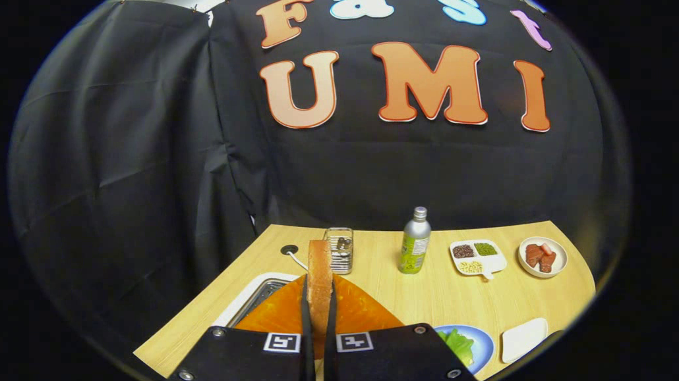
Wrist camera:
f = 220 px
The photo places the orange toaster located at column 363, row 312 at a depth of 92 mm.
From where the picture was taken, the wooden table located at column 452, row 294 is about 391 mm away.
The straight-line distance between the orange toaster located at column 363, row 312 and pixel column 206, row 80 is 998 mm.
Measured point to point, the wooden table located at column 452, row 294 and the metal bottle located at column 414, row 241 are 182 mm apart.
Pixel column 206, row 80 sits 660 mm from the camera.
Seen from the camera, of pixel column 352, row 181 and the metal bottle located at column 414, row 241 the further one is pixel column 352, row 181.
The distance separating pixel column 445, row 223 and pixel column 271, row 328 is roughly 772 mm.
